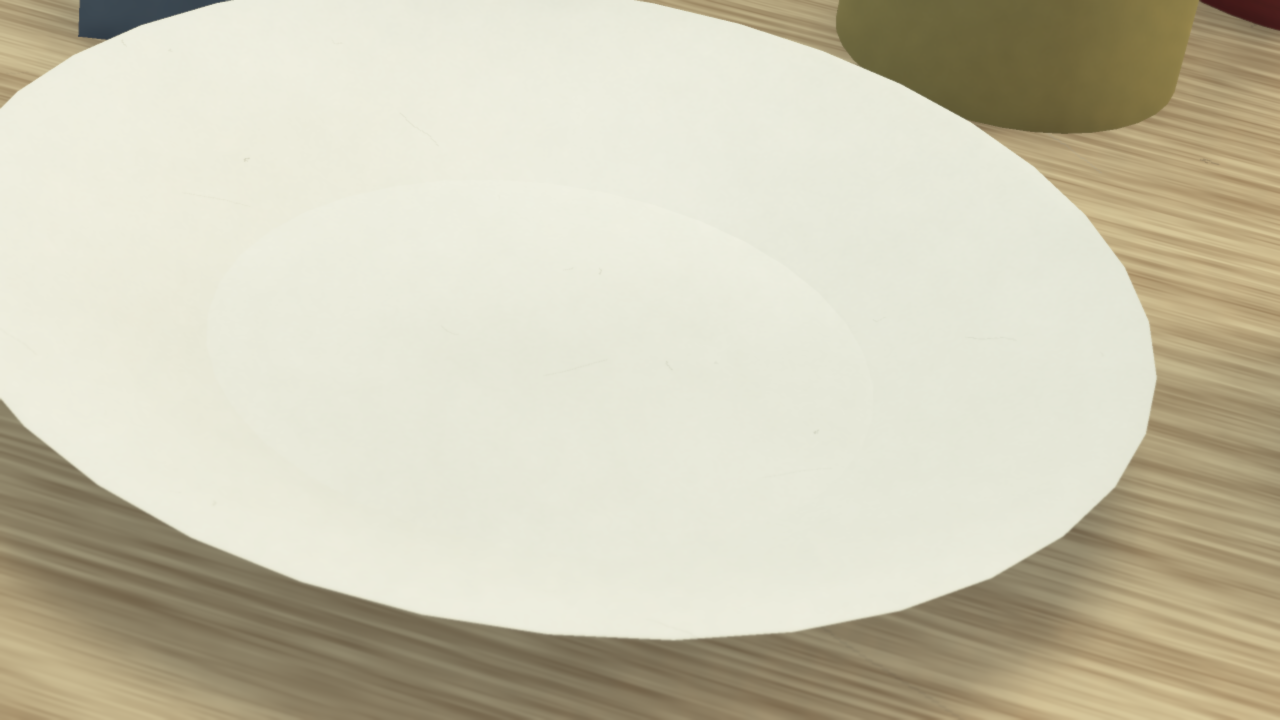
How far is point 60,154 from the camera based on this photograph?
40.4 cm

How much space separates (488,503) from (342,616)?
0.088ft

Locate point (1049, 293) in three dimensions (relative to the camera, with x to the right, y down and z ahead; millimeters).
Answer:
(57, -9, 410)

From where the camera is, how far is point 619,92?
450 mm

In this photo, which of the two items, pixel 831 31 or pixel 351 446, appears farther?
pixel 831 31

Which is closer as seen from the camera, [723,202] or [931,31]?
[723,202]

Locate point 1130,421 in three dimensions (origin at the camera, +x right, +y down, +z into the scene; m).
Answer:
(0.063, 0.008, 0.379)

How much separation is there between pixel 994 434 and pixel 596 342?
5.8 centimetres

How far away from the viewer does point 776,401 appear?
1.309 feet

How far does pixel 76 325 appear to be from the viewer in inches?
14.77

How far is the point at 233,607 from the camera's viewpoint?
1.155 feet

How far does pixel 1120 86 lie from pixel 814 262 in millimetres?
84

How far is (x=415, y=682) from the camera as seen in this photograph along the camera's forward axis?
34.5cm

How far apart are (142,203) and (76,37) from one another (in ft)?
0.230

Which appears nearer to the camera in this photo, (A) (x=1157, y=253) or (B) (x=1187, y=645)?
(B) (x=1187, y=645)

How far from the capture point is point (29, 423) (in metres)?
0.345

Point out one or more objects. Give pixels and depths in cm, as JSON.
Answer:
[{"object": "plate", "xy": [558, 313], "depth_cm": 41.0}]

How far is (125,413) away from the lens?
360 mm
